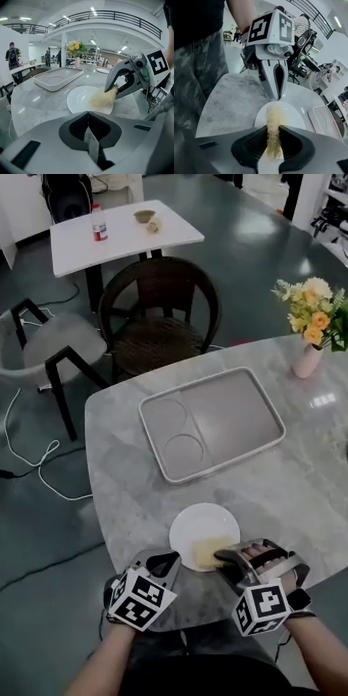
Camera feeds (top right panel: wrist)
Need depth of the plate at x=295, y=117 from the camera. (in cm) 15.2
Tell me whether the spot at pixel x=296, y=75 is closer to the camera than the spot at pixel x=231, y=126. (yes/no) no
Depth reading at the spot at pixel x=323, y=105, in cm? 22.2
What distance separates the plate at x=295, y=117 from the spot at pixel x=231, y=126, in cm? 17.1
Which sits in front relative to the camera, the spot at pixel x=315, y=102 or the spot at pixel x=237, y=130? spot at pixel x=237, y=130
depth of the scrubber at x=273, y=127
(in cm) 9.1
